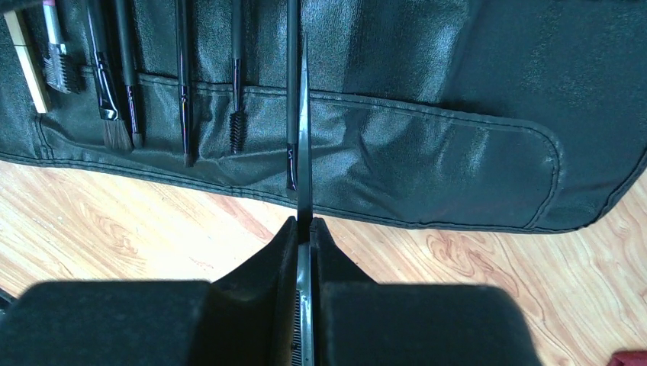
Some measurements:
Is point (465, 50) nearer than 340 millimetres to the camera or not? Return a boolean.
true

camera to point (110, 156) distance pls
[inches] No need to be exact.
about 9 inches

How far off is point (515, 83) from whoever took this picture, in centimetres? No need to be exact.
about 17 centimetres

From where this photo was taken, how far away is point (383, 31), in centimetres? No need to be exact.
about 16 centimetres

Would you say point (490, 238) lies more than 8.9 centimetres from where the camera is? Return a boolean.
true

